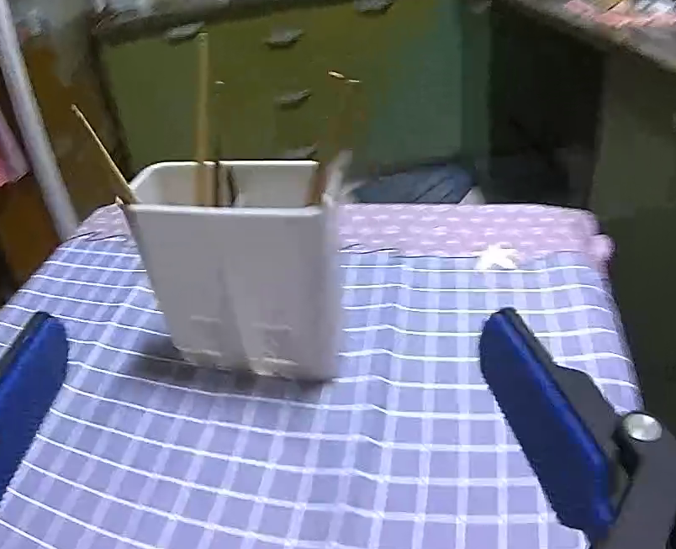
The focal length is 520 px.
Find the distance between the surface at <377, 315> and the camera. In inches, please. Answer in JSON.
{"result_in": 17.5}

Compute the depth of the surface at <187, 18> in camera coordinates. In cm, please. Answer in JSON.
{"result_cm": 152.2}

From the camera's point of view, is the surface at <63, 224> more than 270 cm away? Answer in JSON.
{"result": false}

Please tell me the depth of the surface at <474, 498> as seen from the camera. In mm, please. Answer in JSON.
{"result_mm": 306}

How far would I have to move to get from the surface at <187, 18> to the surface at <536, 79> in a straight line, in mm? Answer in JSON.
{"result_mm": 1133}

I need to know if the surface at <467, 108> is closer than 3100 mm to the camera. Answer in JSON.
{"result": true}

